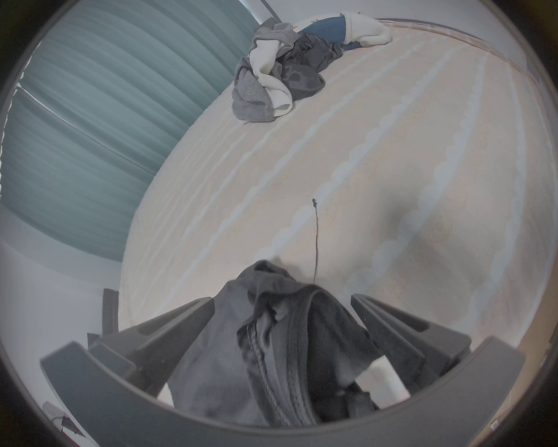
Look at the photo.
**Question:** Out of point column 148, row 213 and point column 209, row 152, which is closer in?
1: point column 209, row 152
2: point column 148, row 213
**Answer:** 1

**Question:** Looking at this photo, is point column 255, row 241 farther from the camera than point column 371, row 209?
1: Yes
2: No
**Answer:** 1

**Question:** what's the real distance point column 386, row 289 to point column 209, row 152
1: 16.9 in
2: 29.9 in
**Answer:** 1

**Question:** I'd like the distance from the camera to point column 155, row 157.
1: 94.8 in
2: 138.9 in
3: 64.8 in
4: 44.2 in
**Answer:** 4

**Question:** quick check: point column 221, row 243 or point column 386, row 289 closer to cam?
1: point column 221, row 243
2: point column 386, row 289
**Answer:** 2

